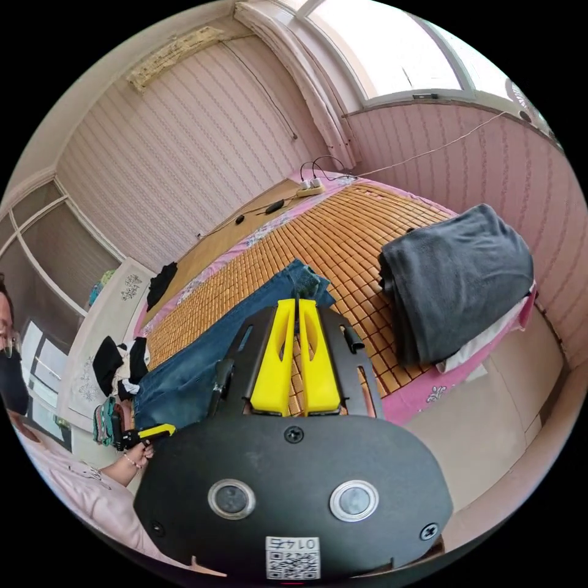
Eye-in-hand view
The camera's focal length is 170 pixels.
Query: If I'm looking through this camera, how far away is the spot at (x=195, y=185)?
Result: The camera is 4.3 ft from the spot at (x=195, y=185).
Query: The spot at (x=418, y=357) and the spot at (x=169, y=167): how much farther off is the second one?
Result: My estimate is 2.8 ft.
Query: So how far away from us is the spot at (x=401, y=388) in this picture?
Result: The depth is 0.8 ft.
Query: Measure how far the spot at (x=218, y=241) and the spot at (x=252, y=187) are from each other.
Result: I get 2.5 ft.
Query: the depth at the spot at (x=218, y=241)?
Result: Somewhere near 4.1 ft.
Query: Is the spot at (x=252, y=187) more distant from the camera than 8 ft?
Result: No
Query: Tell me the distance between the camera and the spot at (x=276, y=178).
Result: Estimated at 4.9 ft.
